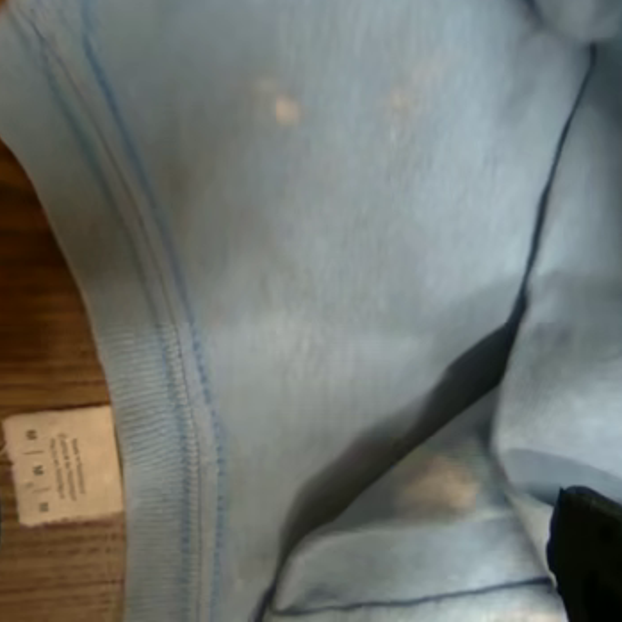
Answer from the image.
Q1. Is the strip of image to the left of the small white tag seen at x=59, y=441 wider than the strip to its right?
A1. no

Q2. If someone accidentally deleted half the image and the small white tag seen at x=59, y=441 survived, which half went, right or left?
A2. right

